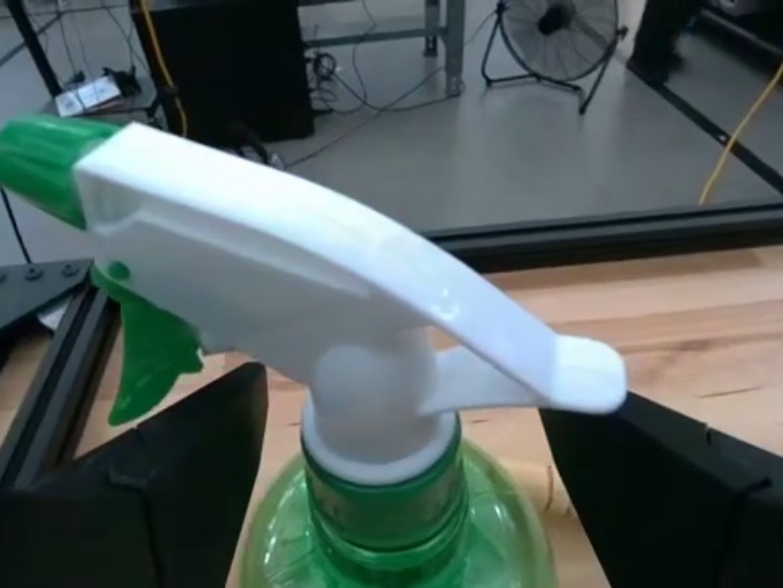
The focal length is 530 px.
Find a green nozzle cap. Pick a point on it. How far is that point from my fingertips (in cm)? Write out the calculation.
Where the fingertips would meet: at (408, 391), depth ≈ 11.0 cm
Green nozzle cap: at (41, 146), depth ≈ 7.3 cm
Forward = object depth − fingertip depth = 7.3 − 11.0 = -3.7 cm
Right of the fingertips ≈ -5.4 cm
Down from the fingertips ≈ -4.0 cm
Distance = √(forward² + right² + down²) = √((-3.7)² + (-5.4)² + (-4.0)²) = 7.7 cm
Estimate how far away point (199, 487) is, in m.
0.074
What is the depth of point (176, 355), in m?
0.098
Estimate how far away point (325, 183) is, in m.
2.034
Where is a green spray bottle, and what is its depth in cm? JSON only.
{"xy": [252, 263], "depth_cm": 7.1}
